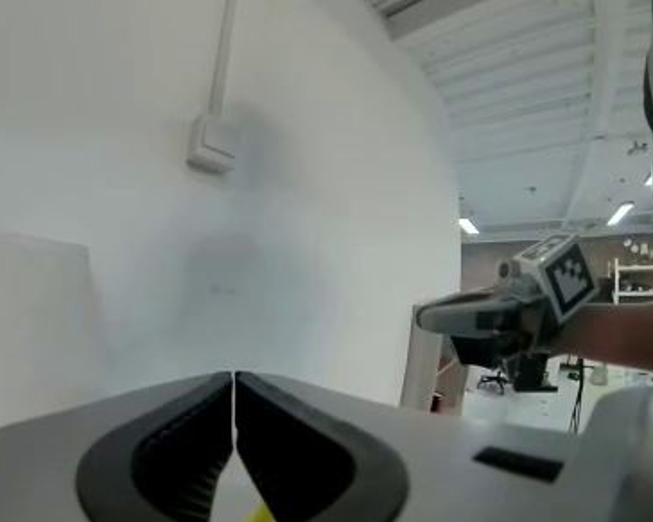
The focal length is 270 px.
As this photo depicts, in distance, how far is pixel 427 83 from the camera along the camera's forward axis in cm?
184.6

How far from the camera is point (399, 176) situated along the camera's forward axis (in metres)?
1.168

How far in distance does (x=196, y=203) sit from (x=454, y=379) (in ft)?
4.993

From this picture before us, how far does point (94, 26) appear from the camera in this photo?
0.812 ft

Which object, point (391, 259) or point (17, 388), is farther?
point (391, 259)

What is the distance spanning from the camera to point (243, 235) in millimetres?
520

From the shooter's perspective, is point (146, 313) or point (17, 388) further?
point (146, 313)

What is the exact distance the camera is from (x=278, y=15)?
2.037ft

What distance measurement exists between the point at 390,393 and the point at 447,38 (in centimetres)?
209.1

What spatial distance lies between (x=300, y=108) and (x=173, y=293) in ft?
1.892

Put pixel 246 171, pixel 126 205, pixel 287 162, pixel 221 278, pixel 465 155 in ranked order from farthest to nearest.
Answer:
pixel 465 155 → pixel 287 162 → pixel 246 171 → pixel 221 278 → pixel 126 205

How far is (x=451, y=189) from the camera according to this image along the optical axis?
6.426ft

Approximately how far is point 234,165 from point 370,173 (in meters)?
0.611

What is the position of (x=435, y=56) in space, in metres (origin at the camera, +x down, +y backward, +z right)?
(-1.398, -1.687, 0.869)

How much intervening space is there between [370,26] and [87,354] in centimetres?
167.3

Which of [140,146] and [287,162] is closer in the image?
[140,146]

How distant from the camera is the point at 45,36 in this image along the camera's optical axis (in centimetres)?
18.6

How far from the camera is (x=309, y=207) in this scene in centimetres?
68.6

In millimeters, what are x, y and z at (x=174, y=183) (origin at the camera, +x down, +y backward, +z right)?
(-134, -399, -254)

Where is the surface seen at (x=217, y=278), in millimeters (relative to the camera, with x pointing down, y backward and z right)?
(36, -474, -199)

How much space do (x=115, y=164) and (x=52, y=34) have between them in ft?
0.876

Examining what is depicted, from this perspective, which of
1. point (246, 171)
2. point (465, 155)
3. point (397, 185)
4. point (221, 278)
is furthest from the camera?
point (465, 155)

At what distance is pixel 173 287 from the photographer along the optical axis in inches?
15.81
